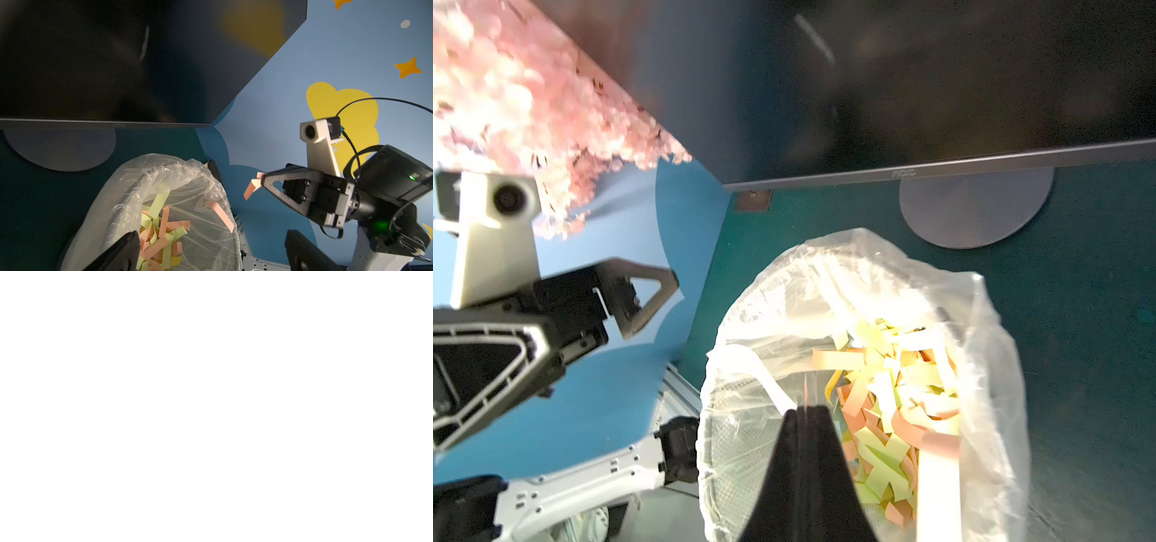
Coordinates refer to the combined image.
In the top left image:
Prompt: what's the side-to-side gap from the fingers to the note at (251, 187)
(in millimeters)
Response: right by 55 mm

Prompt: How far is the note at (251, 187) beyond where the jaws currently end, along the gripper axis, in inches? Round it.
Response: 4 in

